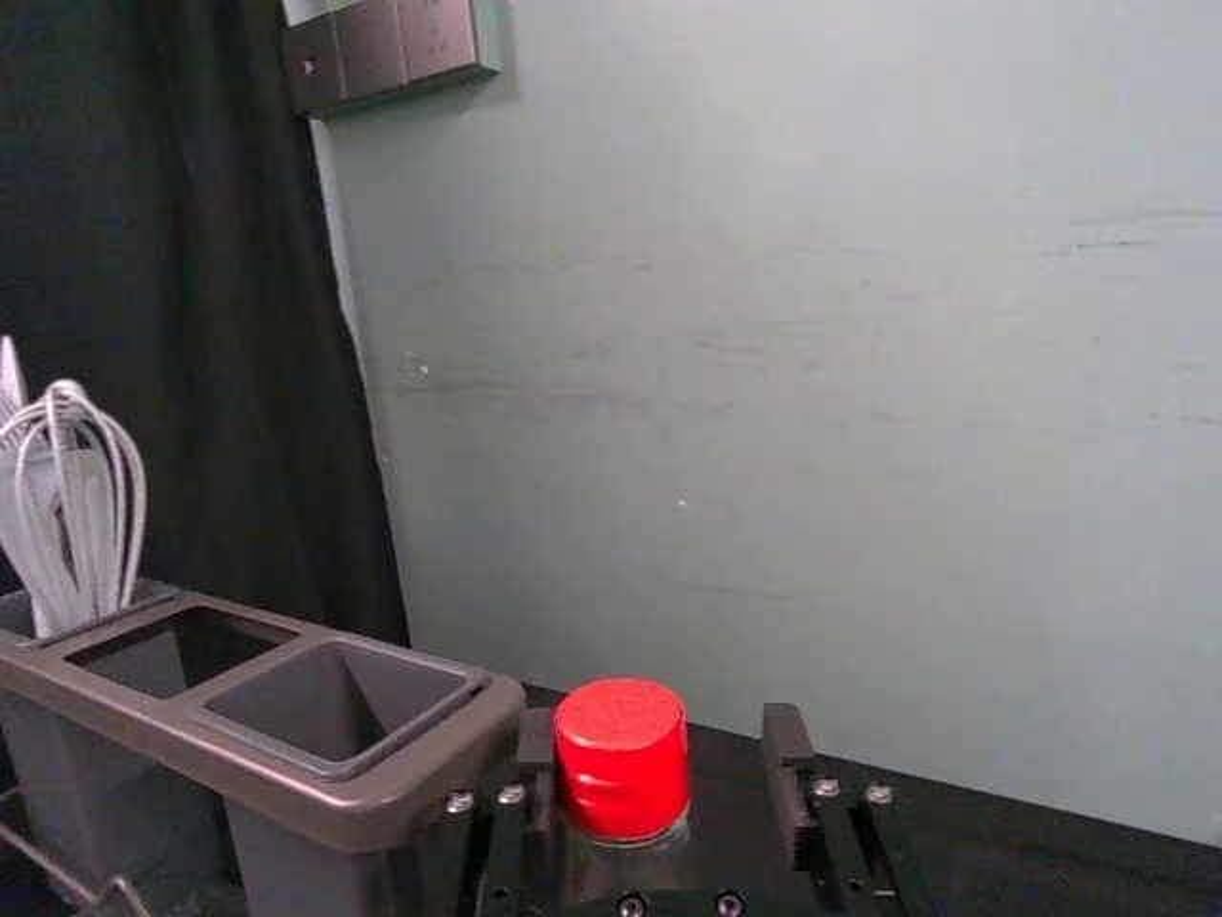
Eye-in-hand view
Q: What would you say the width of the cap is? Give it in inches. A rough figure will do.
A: 1 inch
